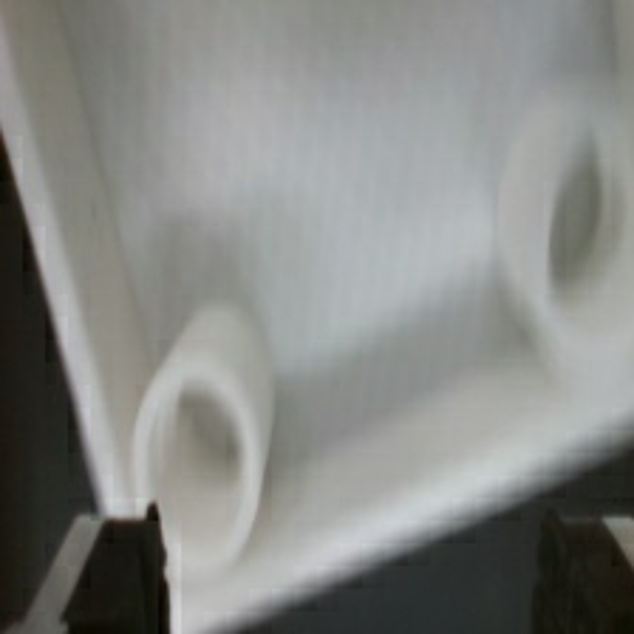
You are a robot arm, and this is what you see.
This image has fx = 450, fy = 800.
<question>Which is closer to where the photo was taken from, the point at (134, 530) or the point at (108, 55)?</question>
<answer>The point at (134, 530)</answer>
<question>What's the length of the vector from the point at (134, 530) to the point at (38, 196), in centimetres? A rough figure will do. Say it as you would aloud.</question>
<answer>Eight centimetres</answer>
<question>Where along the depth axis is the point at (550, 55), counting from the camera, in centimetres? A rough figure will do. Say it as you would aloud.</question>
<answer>Twelve centimetres</answer>
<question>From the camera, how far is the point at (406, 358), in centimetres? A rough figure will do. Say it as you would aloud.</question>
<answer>Fourteen centimetres</answer>
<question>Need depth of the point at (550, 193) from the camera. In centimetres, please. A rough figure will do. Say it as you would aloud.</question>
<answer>Thirteen centimetres</answer>
